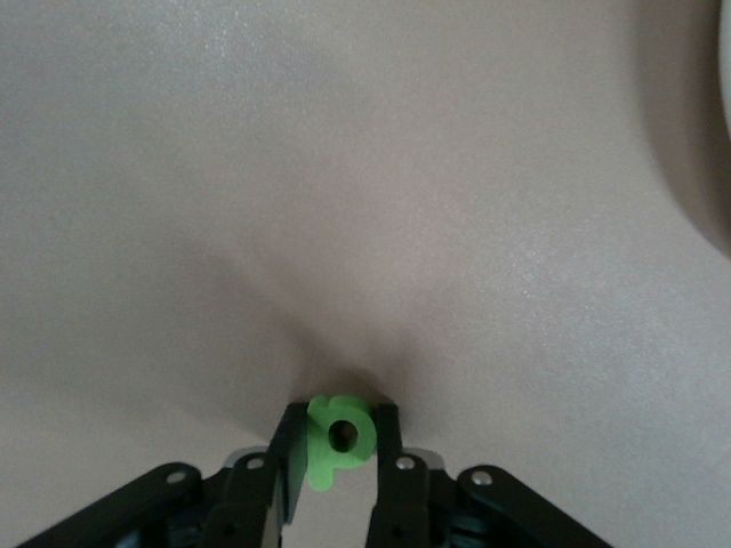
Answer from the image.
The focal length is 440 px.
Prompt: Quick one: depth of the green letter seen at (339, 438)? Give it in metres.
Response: About 0.15 m

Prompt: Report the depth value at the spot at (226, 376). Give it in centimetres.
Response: About 15 cm

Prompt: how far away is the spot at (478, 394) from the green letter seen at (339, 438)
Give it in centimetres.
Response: About 5 cm

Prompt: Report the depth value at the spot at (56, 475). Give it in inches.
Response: About 6 in

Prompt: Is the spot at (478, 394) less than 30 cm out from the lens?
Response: Yes

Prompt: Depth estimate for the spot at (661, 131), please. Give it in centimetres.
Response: About 14 cm

